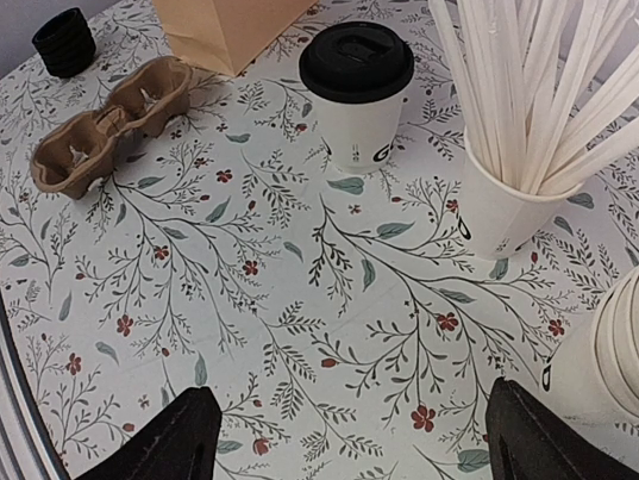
If y increases upward from the bottom of the image, is the y of the brown pulp cup carrier minus the y of the lid positive or negative?
Negative
If the image were rotated 180 degrees, which side would the brown pulp cup carrier be on, right or left?
Right
Cutting the print down the middle and keeping only the left piece, would you still have most of the brown pulp cup carrier?
Yes
Trimming the picture strip by strip from its bottom, does the lid survive longer than the brown pulp cup carrier?
Yes
